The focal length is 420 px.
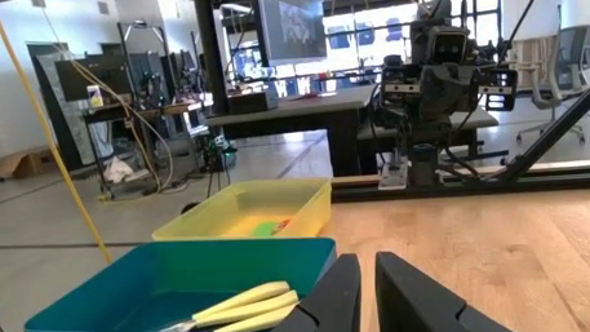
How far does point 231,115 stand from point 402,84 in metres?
0.697

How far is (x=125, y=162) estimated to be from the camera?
16.039 feet

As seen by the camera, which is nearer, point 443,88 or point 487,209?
point 443,88

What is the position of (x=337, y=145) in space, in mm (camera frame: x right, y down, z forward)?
(116, -54, 1126)

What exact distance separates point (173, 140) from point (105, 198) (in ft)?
3.210

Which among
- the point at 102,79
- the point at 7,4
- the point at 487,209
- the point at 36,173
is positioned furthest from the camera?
the point at 36,173

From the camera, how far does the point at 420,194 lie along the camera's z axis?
28.56 inches

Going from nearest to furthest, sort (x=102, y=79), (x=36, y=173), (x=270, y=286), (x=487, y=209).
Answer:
(x=270, y=286) < (x=487, y=209) < (x=102, y=79) < (x=36, y=173)

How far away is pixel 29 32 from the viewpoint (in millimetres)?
5446

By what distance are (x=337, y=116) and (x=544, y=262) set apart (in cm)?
71.3

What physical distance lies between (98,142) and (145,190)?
0.892 metres

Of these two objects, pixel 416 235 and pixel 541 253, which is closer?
pixel 541 253

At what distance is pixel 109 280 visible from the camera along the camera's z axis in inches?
18.30

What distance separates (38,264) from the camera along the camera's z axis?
3056mm

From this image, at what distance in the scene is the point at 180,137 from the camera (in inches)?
199.71

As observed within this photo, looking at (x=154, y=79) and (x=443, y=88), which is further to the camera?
(x=154, y=79)

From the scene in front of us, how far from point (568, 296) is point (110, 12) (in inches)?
245.42

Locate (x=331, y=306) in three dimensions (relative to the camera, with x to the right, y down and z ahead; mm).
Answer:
(7, 25, 73)

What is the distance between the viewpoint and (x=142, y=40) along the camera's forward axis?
5498mm

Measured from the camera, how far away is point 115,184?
15.669ft

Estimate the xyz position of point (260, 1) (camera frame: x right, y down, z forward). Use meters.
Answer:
(-0.080, -0.387, 1.025)

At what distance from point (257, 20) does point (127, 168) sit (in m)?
4.220

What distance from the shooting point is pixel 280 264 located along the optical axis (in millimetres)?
447
